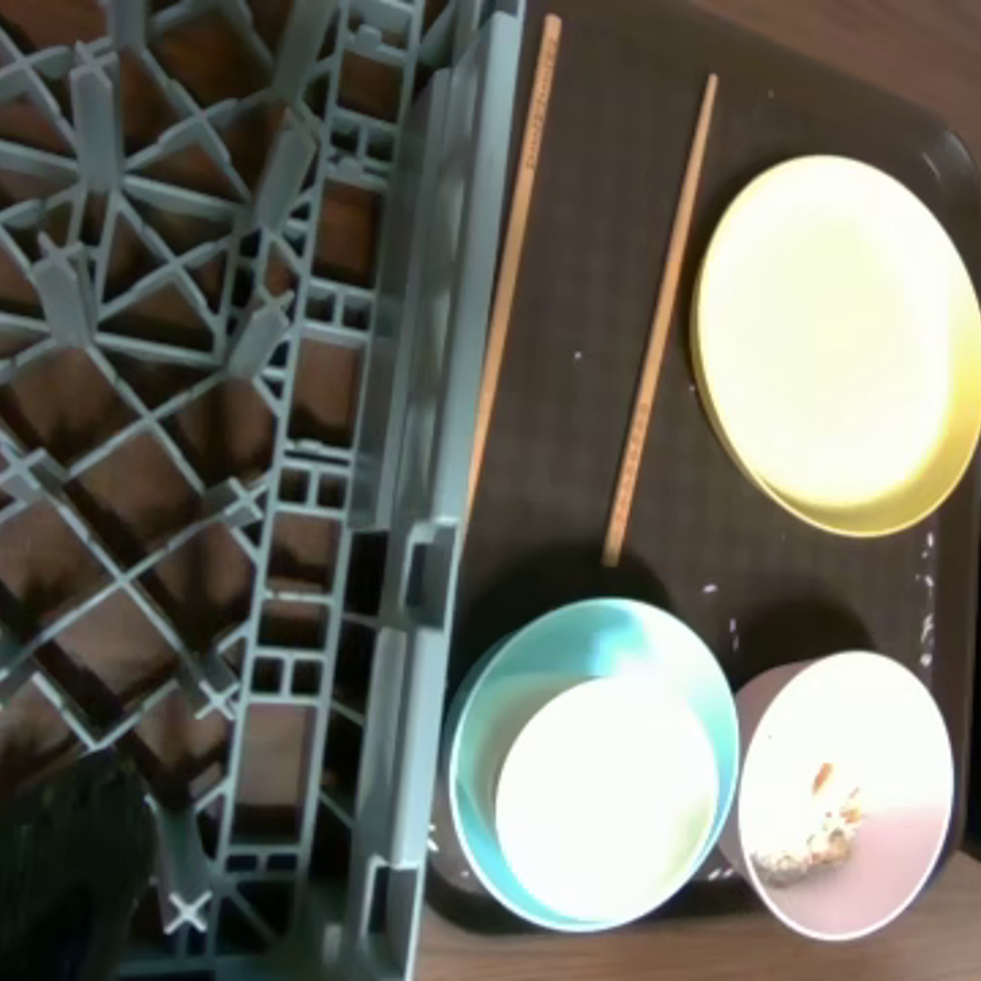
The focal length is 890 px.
which way from the black tray located at column 788, row 595 are the jaws in the image, right or left?
Options: left | right
left
Without moving the gripper, would the wooden chopstick located at column 698, row 145 need to be moved left to get in line with it?
Options: Yes | No
Yes
With respect to the image's vertical axis, is the black tray located at column 788, row 595 displaced down or up from the wooden chopstick located at column 698, row 145?
Options: down | up
down
